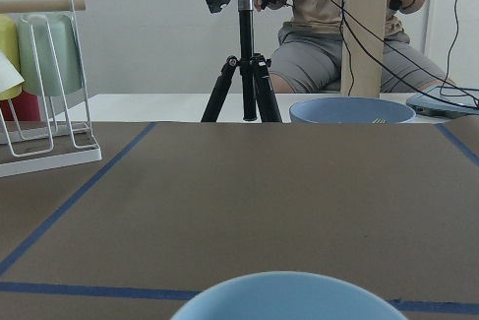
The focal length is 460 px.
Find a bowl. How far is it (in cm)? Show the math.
Position in the image: (346, 109)
Edge pixels: (289, 109), (412, 109)
Size in pixels = 412 - 289 = 123 px
True size: about 19.8 cm
Depth = focal length * true size / size in pixels = 460 * 19.8 / 123 = 74.0 cm
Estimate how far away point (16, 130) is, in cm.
62.2
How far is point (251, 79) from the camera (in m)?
0.703
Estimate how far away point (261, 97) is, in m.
0.693
